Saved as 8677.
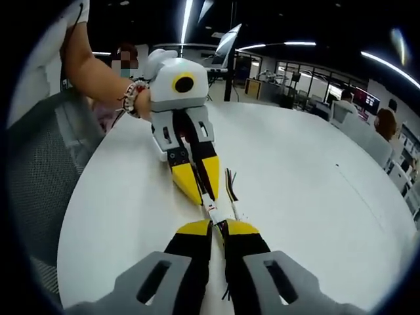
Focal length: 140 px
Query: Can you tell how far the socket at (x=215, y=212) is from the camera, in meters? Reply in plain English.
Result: 0.141 m, roughly.
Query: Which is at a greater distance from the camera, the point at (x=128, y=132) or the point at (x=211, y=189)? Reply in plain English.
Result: Farther: the point at (x=128, y=132)
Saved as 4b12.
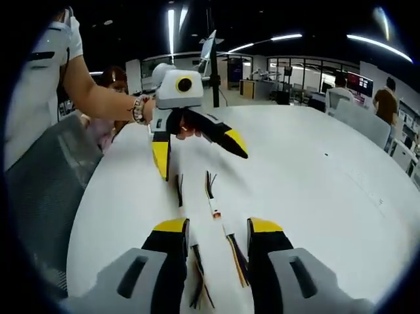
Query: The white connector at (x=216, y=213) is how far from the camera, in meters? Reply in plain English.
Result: Its depth is about 0.176 m.
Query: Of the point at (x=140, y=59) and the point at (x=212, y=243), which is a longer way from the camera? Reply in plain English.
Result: My answer is the point at (x=140, y=59).
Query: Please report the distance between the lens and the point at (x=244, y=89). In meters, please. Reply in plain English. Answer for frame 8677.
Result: 5.190 m or so.
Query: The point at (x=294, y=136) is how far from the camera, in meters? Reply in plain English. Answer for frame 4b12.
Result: Somewhere near 0.373 m.
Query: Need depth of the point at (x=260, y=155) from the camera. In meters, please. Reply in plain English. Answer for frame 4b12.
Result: I'd estimate 0.290 m.
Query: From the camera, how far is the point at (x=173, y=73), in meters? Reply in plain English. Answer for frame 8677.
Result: Roughly 0.123 m from the viewpoint.
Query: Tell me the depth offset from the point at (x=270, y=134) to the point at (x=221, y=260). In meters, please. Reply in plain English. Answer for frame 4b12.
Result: -0.254 m.
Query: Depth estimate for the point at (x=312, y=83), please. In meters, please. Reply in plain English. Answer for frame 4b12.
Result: The depth is 3.892 m.
